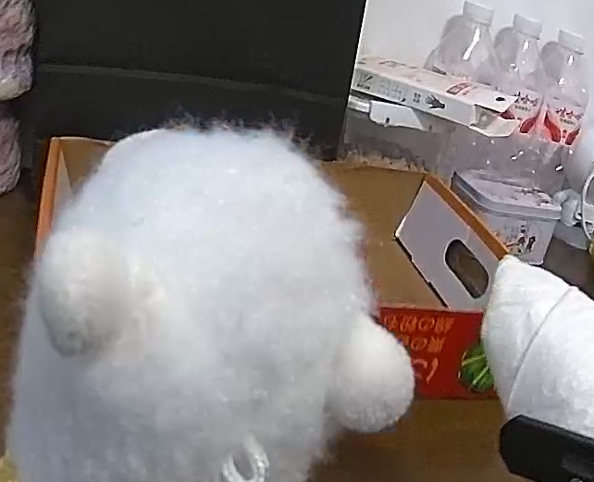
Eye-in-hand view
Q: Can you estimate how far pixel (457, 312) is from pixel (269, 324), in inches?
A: ~12.9 inches
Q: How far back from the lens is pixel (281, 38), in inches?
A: ~21.2 inches
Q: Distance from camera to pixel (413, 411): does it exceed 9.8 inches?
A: yes
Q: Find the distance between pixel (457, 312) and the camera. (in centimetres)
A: ~40.2 centimetres
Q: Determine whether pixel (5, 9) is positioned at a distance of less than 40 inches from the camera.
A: yes
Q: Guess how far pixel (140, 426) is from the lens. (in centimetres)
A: ~8.8 centimetres
